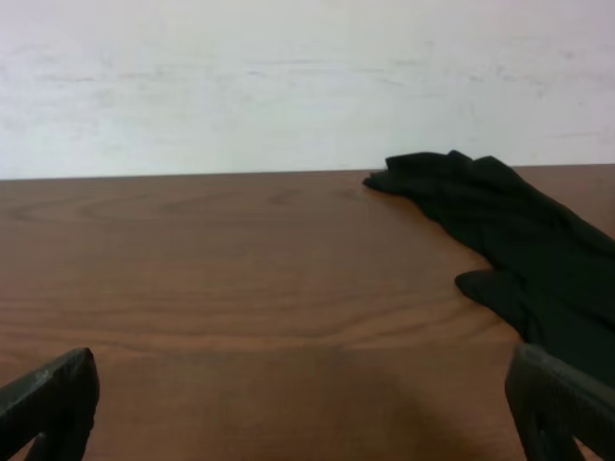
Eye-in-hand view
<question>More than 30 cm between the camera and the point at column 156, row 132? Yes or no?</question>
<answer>Yes.</answer>
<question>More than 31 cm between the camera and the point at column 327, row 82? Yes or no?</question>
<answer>Yes.</answer>
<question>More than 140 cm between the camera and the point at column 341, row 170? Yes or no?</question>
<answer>No.</answer>
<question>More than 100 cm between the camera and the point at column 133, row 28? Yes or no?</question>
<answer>No.</answer>
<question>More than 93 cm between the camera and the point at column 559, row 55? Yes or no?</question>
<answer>No.</answer>
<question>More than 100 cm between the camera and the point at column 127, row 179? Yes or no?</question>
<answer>No.</answer>
